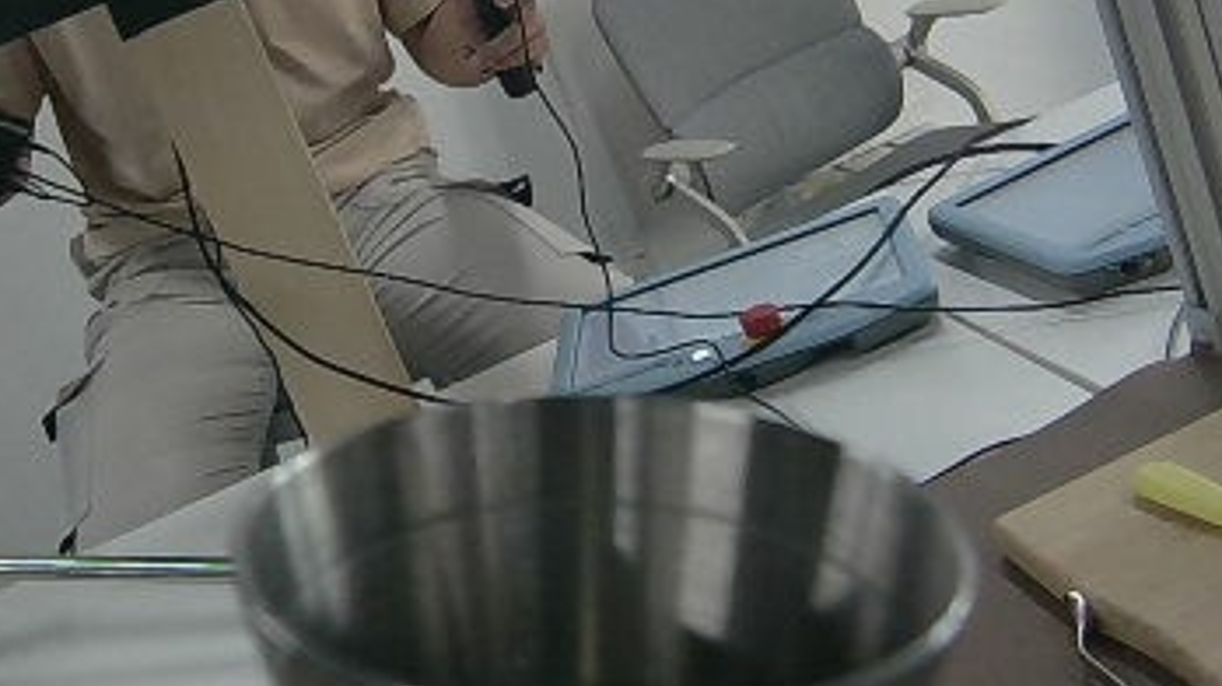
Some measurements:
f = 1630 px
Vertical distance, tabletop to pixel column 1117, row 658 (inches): 0.0
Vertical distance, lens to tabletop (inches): 15.2
